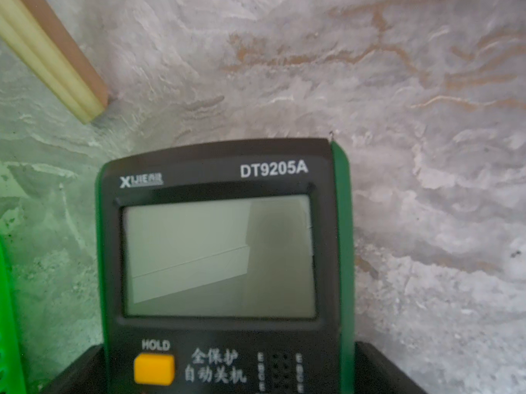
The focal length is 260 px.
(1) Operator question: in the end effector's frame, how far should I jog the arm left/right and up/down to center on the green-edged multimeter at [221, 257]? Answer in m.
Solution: 0.004 metres to the left, 0.039 metres up.
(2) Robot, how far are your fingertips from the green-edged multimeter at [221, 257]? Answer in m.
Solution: 0.040 metres.
